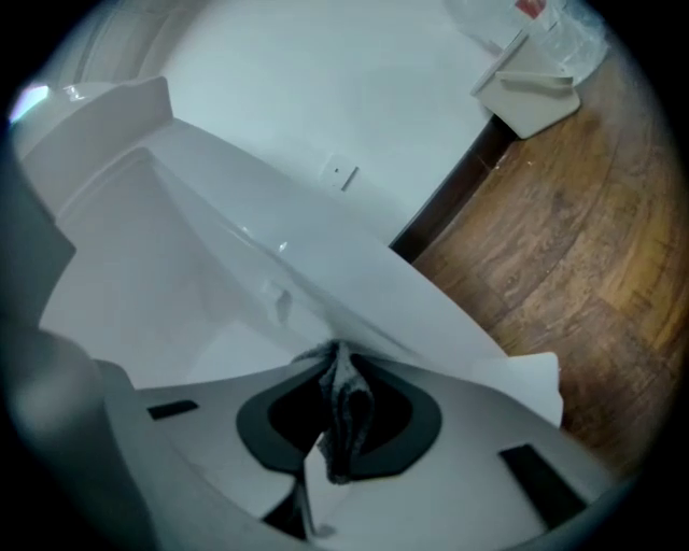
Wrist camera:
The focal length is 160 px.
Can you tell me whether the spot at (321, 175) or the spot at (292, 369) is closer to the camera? the spot at (292, 369)
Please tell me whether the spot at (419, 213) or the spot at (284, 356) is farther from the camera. the spot at (419, 213)
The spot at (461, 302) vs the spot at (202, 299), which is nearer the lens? the spot at (202, 299)
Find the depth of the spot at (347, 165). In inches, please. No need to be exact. approximately 19 in
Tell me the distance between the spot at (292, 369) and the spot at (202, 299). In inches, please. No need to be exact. approximately 7 in
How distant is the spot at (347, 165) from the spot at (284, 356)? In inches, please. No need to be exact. approximately 22 in
